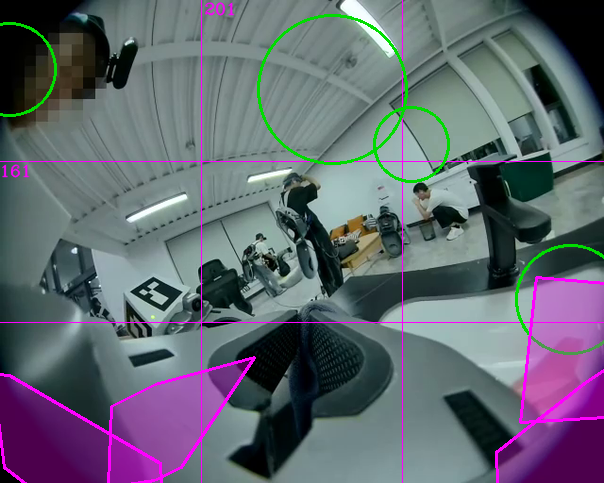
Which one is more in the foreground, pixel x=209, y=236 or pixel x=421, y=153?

pixel x=421, y=153

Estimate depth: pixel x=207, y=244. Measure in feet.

approx. 12 feet

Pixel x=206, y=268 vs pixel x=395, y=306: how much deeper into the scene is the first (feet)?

approx. 4 feet

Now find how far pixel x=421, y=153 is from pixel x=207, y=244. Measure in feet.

approx. 19 feet

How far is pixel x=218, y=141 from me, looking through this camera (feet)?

approx. 6 feet

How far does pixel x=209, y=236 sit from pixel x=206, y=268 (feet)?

approx. 10 feet

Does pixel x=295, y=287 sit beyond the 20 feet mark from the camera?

no

